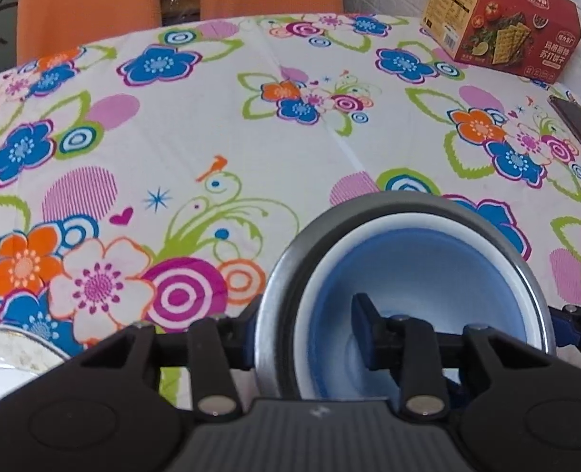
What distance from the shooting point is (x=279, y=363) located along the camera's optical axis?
0.358 ft

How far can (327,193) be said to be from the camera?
245mm

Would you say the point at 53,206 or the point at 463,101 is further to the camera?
the point at 463,101

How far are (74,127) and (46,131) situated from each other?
0.102 feet

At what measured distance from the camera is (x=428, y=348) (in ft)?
0.27

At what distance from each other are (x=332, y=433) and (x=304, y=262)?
75 mm

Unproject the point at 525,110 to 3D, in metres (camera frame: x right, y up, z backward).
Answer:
(0.297, 0.157, -0.358)

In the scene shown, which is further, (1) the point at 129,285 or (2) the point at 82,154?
(2) the point at 82,154

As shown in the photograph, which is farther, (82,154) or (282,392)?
(82,154)

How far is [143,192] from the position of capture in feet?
0.75

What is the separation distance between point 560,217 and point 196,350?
0.33 m

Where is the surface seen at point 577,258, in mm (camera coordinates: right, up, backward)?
(248, -24, -234)

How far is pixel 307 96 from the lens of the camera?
307 millimetres

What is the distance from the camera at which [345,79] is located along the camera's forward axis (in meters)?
0.33

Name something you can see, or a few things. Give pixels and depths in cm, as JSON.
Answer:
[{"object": "metal bowl", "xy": [279, 280], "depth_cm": 12.2}, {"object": "red cracker box", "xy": [503, 18], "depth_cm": 33.6}, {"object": "blue-and-white bowl", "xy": [431, 271], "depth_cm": 14.9}]

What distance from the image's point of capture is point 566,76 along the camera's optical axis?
417mm

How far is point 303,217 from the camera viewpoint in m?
0.23

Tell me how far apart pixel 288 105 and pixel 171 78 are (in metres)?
0.12
